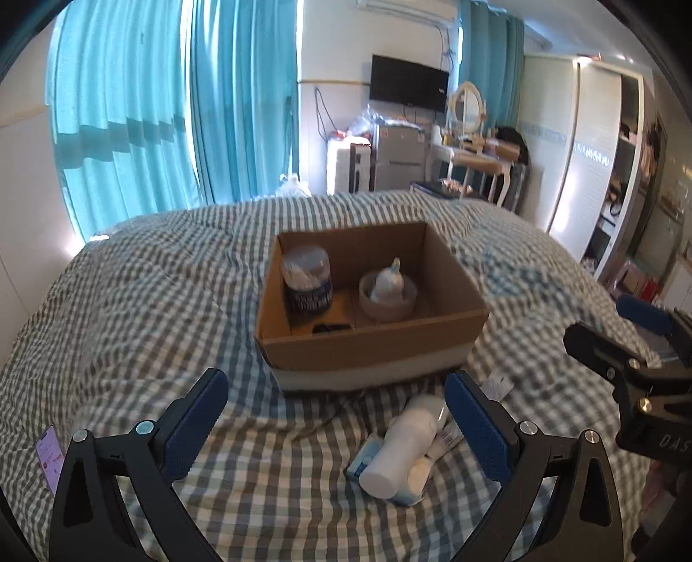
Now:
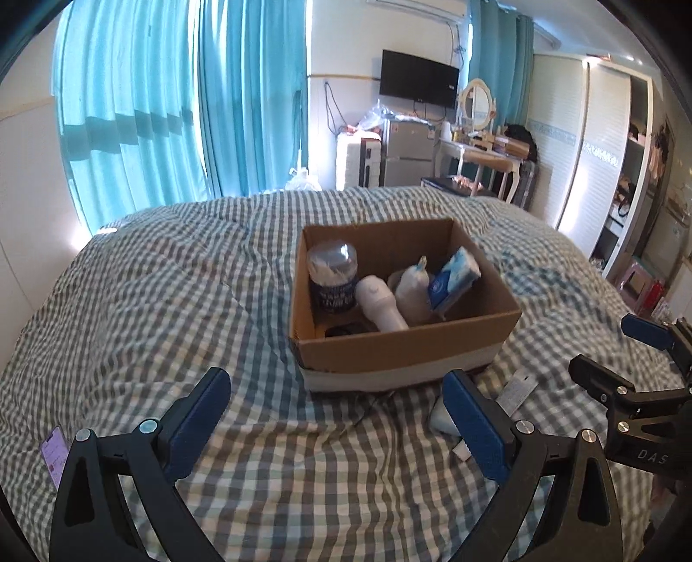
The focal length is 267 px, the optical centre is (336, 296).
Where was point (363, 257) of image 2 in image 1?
[340, 260]
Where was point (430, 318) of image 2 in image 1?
[402, 319]
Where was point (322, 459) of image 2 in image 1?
[289, 455]
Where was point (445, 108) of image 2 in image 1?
[435, 112]
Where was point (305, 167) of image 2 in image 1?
[296, 173]
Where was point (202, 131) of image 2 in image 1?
[194, 138]
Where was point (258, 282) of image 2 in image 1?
[239, 287]
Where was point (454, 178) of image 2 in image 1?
[444, 182]
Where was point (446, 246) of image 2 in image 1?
[420, 248]
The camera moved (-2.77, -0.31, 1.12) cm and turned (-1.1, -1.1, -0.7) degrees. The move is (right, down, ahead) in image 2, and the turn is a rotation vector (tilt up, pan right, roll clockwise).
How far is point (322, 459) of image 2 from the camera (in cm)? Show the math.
In image 1: (289, 455)
Lens distortion: too large to triangulate
Estimated depth ≈ 19.5 cm
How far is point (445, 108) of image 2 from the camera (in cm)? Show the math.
In image 1: (435, 112)
Lens distortion: too large to triangulate
Estimated depth ≈ 179.4 cm
